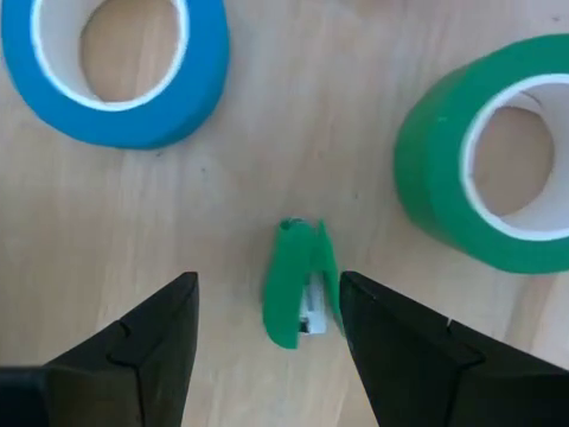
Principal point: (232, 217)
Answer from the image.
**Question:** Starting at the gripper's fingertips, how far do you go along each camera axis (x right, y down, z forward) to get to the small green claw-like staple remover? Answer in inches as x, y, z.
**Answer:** (0.4, 0.1, 0.2)

